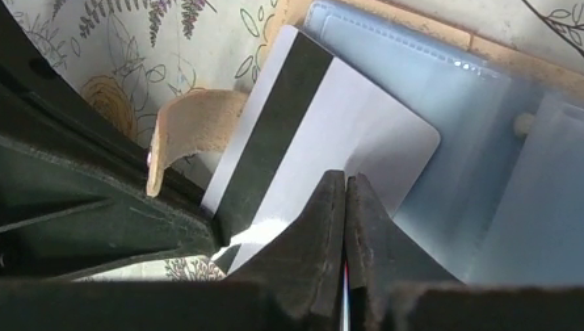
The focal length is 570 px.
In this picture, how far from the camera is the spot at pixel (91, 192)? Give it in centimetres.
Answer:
About 18.6 cm from the camera.
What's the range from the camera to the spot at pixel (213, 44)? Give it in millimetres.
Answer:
It's 190 mm away.
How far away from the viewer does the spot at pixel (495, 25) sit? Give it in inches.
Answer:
About 5.1 in.
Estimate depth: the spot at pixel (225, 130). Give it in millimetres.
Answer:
Roughly 182 mm.
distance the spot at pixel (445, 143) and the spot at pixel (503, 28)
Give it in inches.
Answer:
Straight line: 1.2 in.
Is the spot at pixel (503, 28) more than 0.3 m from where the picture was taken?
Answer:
No
